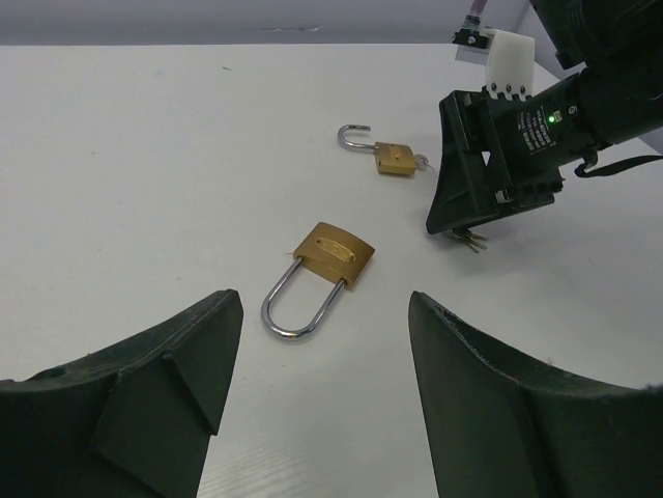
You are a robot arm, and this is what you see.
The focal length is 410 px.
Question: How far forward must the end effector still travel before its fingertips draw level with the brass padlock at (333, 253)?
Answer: Something like 5.1 inches.

